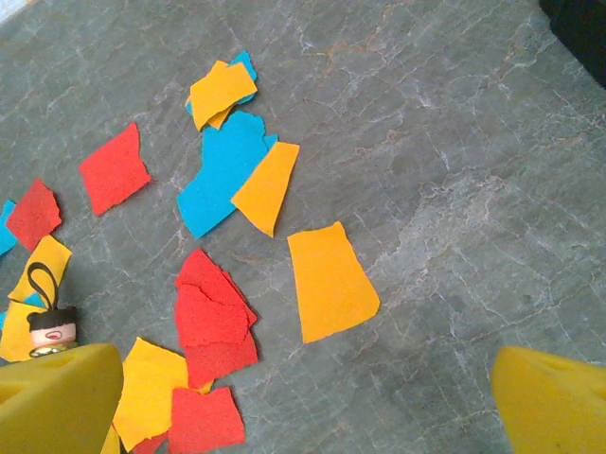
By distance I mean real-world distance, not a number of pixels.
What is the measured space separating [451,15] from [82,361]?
0.276m

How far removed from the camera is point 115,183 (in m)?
0.305

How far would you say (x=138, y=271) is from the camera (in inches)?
10.94

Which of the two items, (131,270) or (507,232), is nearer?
(507,232)

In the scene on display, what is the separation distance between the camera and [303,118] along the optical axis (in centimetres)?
26.1

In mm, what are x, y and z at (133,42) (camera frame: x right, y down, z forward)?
(-161, -169, 340)

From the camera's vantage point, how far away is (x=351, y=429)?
206 millimetres

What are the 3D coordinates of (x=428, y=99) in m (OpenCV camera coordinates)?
(0.078, -0.079, 0.235)

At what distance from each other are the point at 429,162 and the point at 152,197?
0.207m

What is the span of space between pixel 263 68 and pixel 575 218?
229 millimetres

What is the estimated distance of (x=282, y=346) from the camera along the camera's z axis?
229 mm

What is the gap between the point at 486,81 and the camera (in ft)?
0.740

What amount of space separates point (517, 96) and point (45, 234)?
374 millimetres

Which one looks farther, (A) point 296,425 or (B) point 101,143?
(B) point 101,143

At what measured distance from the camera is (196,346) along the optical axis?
0.807 ft

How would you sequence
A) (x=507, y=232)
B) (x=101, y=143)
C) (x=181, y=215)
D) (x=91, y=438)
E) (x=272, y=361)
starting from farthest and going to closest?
1. (x=101, y=143)
2. (x=181, y=215)
3. (x=272, y=361)
4. (x=507, y=232)
5. (x=91, y=438)

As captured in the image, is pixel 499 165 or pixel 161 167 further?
pixel 161 167

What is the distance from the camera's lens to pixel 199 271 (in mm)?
260

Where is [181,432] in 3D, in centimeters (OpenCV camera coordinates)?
(-8.0, 13.3, 23.4)

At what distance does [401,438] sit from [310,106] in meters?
0.214

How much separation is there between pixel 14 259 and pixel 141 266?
143 millimetres

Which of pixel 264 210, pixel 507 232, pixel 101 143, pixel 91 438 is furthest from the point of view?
pixel 101 143

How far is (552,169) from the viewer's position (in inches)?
7.98
